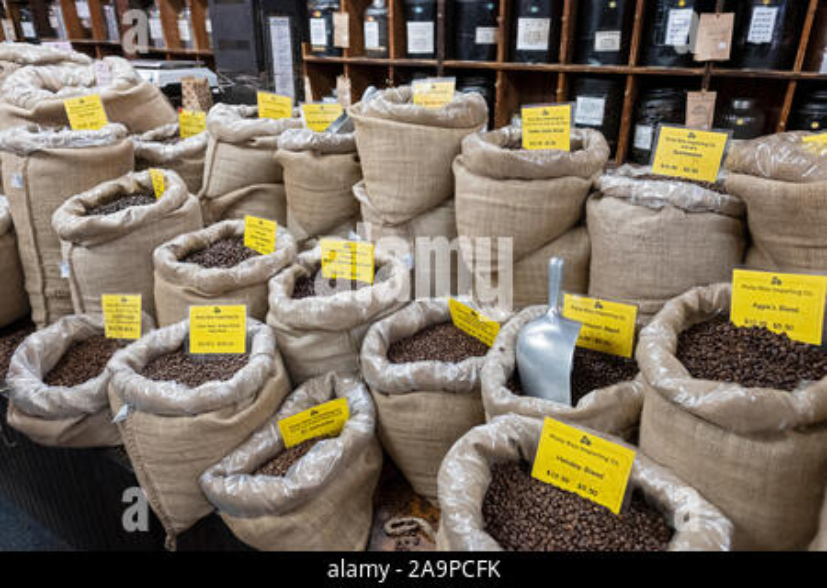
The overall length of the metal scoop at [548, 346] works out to 0.8 ft.
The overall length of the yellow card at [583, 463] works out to 0.5 ft.
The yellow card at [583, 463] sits 3.9 ft from the camera.
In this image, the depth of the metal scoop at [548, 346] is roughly 4.6 ft.
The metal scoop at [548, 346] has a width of 0.3 ft.
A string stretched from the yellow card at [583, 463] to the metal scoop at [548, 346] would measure 0.9 ft.
